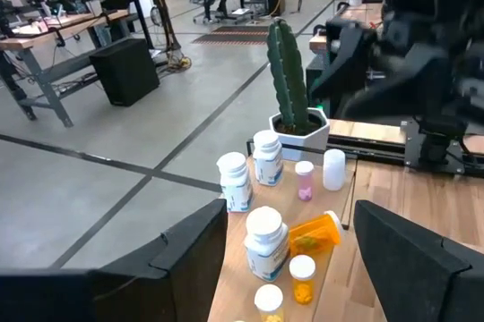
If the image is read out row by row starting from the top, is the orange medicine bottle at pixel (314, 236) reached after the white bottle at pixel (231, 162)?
Yes
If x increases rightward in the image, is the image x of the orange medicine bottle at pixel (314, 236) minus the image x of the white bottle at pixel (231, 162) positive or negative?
Positive
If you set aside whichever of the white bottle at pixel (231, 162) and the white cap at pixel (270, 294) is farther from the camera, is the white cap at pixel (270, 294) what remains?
Yes
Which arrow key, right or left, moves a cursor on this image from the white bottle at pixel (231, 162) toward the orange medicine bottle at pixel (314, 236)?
Right
